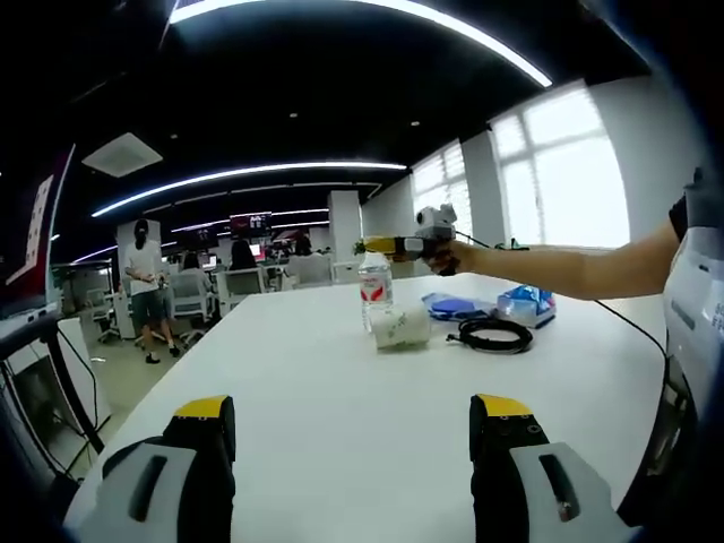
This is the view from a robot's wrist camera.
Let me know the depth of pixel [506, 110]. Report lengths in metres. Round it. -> 2.3m
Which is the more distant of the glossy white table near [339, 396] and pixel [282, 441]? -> The glossy white table near [339, 396]
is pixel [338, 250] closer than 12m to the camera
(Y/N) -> Y
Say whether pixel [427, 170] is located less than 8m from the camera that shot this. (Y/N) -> Y
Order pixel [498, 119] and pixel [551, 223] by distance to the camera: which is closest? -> Pixel [551, 223]
